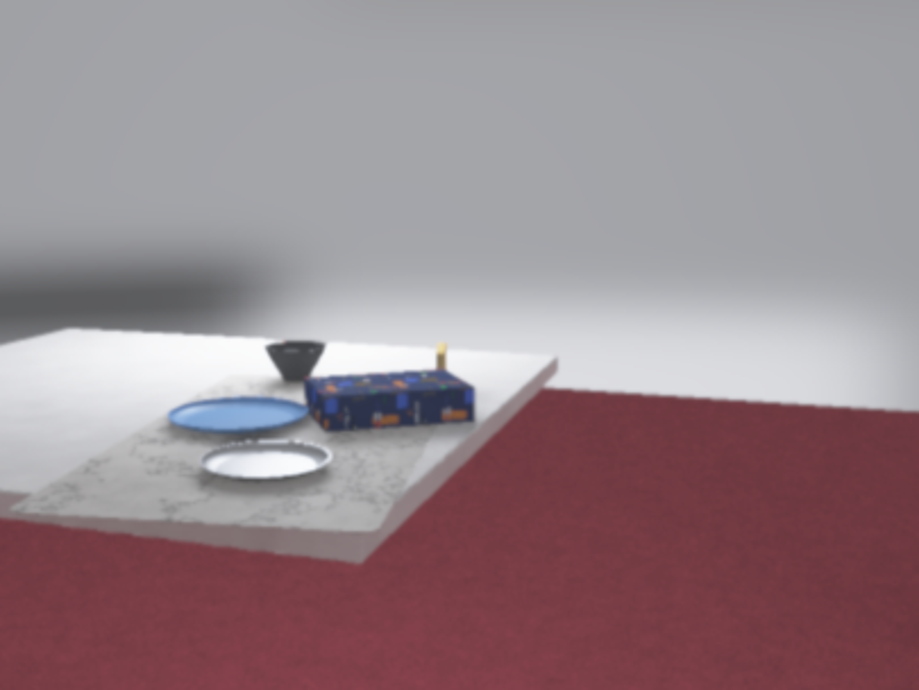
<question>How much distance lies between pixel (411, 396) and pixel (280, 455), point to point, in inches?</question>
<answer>7.7in</answer>
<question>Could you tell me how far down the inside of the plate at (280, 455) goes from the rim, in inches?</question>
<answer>0.4in</answer>
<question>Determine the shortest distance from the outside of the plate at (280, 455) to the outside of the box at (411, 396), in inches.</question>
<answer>3.5in</answer>
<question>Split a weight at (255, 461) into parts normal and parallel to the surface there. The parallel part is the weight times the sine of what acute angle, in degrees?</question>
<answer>1 deg</answer>
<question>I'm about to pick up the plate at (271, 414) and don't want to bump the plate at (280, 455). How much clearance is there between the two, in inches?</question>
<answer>2.4in</answer>
